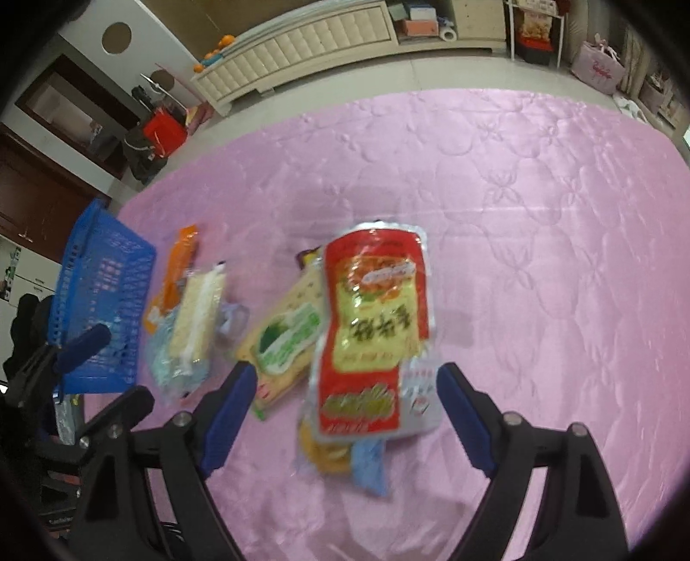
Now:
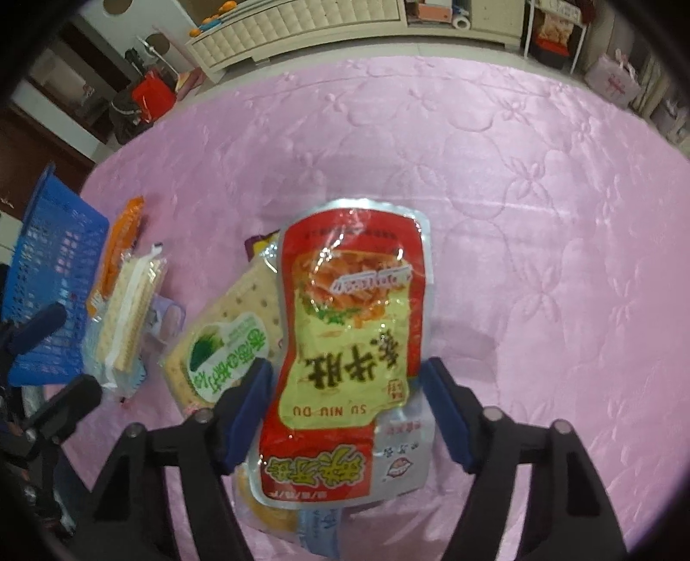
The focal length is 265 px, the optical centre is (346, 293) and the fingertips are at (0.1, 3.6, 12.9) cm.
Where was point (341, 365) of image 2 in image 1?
[373, 327]
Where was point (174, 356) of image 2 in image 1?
[246, 344]
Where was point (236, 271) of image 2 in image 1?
[291, 277]
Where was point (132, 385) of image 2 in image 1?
[197, 379]
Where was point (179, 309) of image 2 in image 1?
[242, 311]
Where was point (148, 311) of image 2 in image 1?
[218, 314]
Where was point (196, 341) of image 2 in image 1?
[265, 329]
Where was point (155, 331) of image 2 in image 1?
[224, 328]
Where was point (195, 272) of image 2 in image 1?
[255, 282]
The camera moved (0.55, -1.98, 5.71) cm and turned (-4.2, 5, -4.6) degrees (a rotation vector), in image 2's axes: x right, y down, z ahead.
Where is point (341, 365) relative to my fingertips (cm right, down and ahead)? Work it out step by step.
Match in image 1: (373, 327)
Lens distortion: small
Without the rotation = (373, 327) rotated by (4.2, -5, 4.6) degrees = (348, 308)
Parallax in y = 308 − 365 = -57 px
Pixels from centre = 308 − 293 = 15 px
Depth = (focal length × move down − pixels from centre × move ahead) / parallax = (265 × (-1.98) − 15 × 5.71) / (-57) = (-524.7 − 85.65) / (-57) = -610.35 / (-57) = 10.7 cm
Right of the camera = (x − centre x) × depth / focal length = (341 − 346) × 10.7 / 265 = -0.2 cm
Down from the camera = (y − centre y) × depth / focal length = (365 − 293) × 10.7 / 265 = 2.9 cm
Offset = (right, down, depth) − fingertips = (-0.2, 2.9, 10.7) − (0.1, 3.6, 12.9) = (-0.3, -0.7, -2.2) cm
Is that point where the fingertips would close? maybe
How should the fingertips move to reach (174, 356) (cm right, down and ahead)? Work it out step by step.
Match in image 1: (246, 344)
Lens distortion: too large to triangulate
Estimated depth ≈ 14.2 cm
Right of the camera ≈ -11.2 cm
Down from the camera ≈ 4.1 cm
Offset = (right, down, depth) − fingertips = (-11.2, 4.1, 14.2) − (0.1, 3.6, 12.9) = (-11.3, 0.5, 1.3) cm
Is that point where the fingertips would close? no
